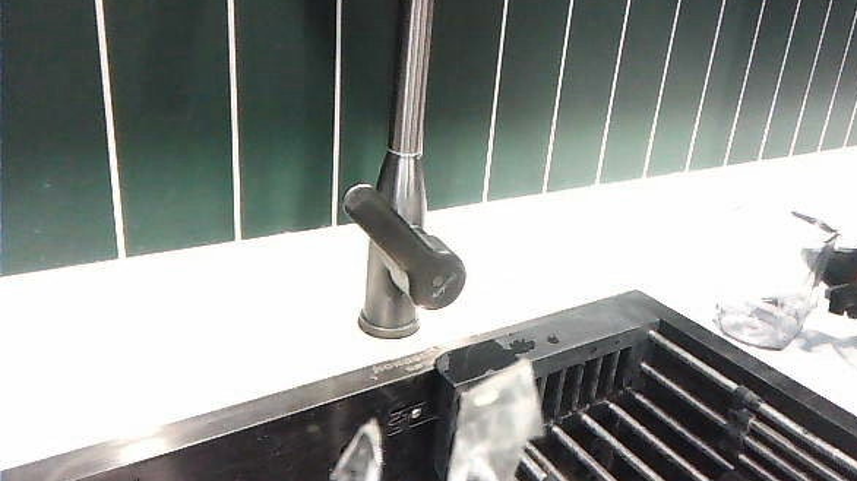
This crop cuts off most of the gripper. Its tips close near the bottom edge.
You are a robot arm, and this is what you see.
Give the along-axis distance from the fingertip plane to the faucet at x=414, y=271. Something like 28 centimeters.
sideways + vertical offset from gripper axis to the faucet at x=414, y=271 It's 4 centimeters to the left and 16 centimeters down in the gripper's frame.
